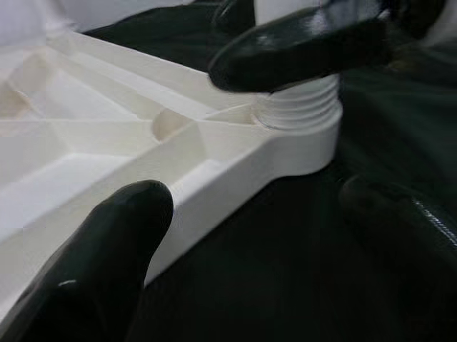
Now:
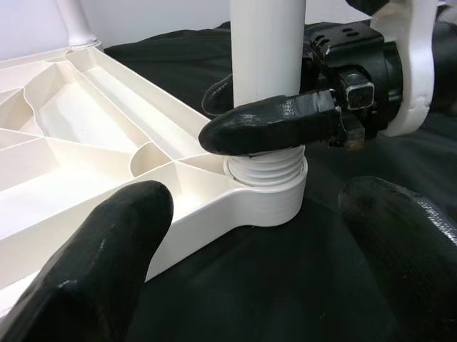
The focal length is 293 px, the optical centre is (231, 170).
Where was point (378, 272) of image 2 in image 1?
on the gripper
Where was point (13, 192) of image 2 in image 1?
[21, 189]
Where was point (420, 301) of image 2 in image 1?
on the gripper
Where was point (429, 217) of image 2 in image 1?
on the gripper
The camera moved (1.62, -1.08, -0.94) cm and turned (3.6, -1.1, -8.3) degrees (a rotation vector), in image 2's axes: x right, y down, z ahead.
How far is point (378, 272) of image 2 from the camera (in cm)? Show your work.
Same point in image 1: it moves with the camera, so can't triangulate
Depth by eye ~ 7.8 cm
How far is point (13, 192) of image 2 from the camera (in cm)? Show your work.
Same point in image 1: (21, 189)
Lens distortion: small
With the camera's turn undone = (21, 189) rotated by (-3.6, 1.1, 8.3) degrees = (27, 177)
Disparity in y = 177 - 192 = -15 px
Pixels from centre = 177 - 170 = 7 px
Depth = (focal length * move down - pixels from centre * move ahead) / disparity = (293 * (-1.08) - 7 * (-0.94)) / (-15) = (-316.44 - (-6.58)) / (-15) = -309.86 / (-15) = 20.7 cm
